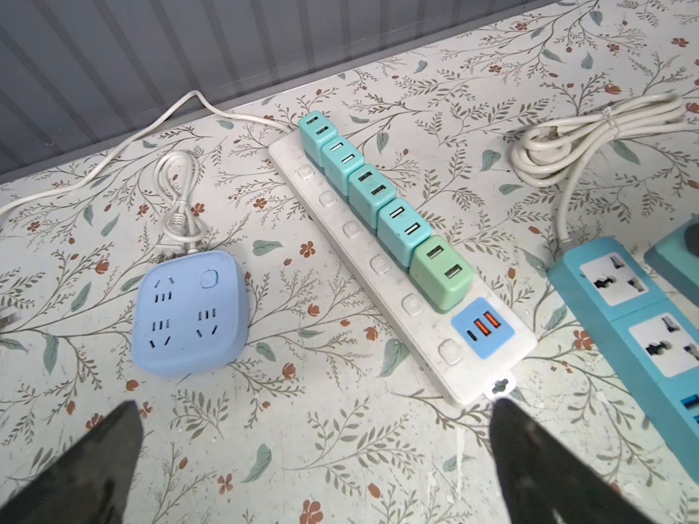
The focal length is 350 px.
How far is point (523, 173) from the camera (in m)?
0.358
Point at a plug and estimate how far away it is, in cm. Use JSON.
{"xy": [440, 273], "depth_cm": 24.7}
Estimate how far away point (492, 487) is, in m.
0.243
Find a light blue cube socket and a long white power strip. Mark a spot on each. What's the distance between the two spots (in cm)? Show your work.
Light blue cube socket: at (402, 227), depth ~ 27.1 cm
Long white power strip: at (467, 377), depth ~ 25.3 cm
Gap in the image plane ~ 10.9 cm
Depth gap = 27.1 - 25.3 = 1.8 cm
Distance = sqrt(gap in the image plane**2 + depth gap**2) = sqrt(10.9**2 + 1.8**2) = 11.0 cm
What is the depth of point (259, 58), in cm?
49.9
